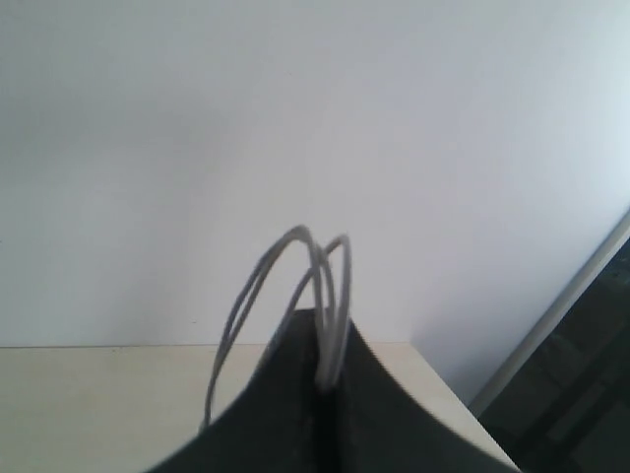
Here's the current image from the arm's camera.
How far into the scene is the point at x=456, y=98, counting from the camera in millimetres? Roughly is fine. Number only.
708
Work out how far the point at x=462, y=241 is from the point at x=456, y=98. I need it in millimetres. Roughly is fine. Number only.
340
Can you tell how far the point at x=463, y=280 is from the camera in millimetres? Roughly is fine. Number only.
1045
